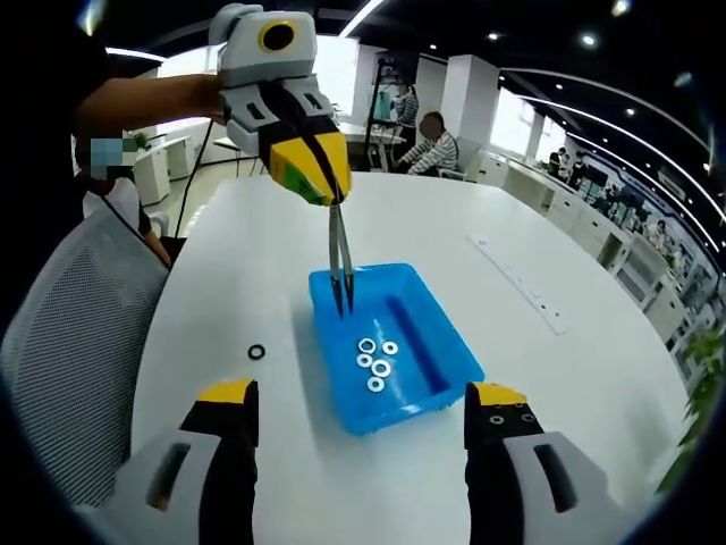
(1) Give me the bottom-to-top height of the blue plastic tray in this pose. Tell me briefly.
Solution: The blue plastic tray stands 5.3 cm high.
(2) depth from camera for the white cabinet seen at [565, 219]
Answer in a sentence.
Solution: From the viewpoint of this photo, the white cabinet seen at [565, 219] is 172.0 cm away.
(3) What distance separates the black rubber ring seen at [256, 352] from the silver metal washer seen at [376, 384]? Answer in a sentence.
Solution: From the black rubber ring seen at [256, 352] to the silver metal washer seen at [376, 384] it is 12.6 cm.
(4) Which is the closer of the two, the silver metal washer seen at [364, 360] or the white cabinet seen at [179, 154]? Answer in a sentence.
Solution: Comparing how far the silver metal washer seen at [364, 360] and the white cabinet seen at [179, 154] are from the camera, the nearer is the silver metal washer.
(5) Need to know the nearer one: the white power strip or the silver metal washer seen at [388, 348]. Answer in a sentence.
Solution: Of the white power strip and the silver metal washer seen at [388, 348], nearest the camera position is the silver metal washer.
